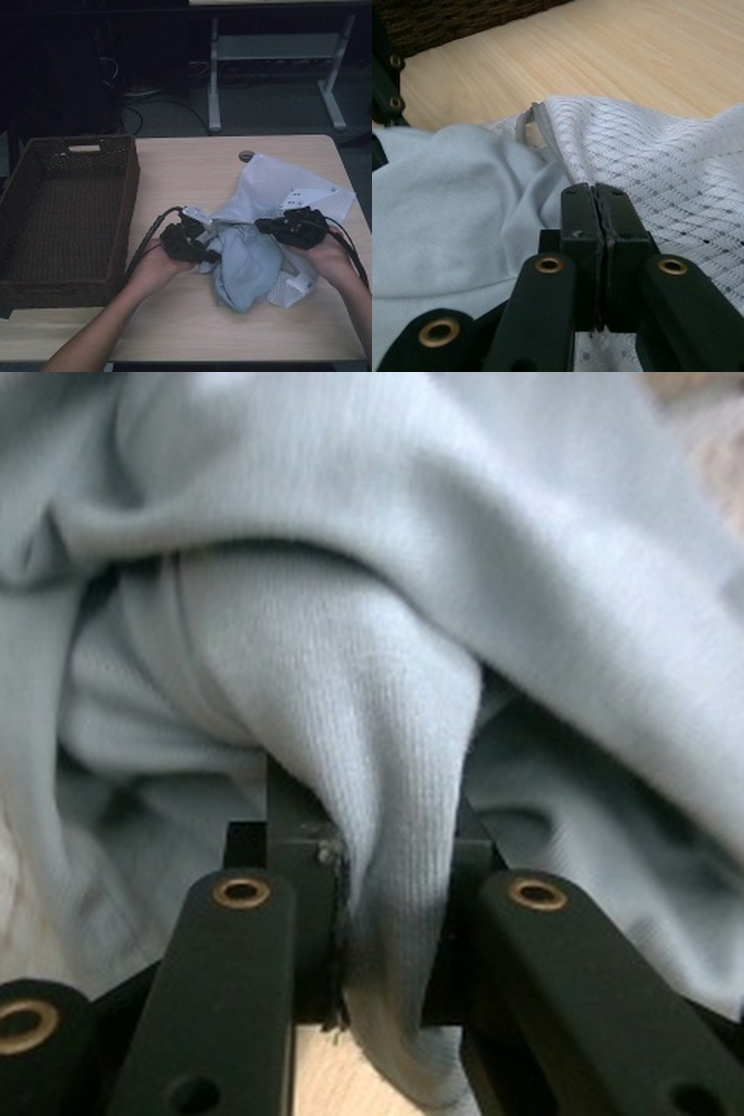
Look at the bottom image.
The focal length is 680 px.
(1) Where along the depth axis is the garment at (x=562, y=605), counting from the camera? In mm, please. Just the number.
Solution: 84
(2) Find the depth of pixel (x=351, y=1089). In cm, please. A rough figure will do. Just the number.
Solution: 13
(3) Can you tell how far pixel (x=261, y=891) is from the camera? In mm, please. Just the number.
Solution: 69
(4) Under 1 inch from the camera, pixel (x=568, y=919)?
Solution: no
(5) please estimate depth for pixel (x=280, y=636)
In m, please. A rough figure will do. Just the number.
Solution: 0.08
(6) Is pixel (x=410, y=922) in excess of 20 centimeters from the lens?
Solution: no
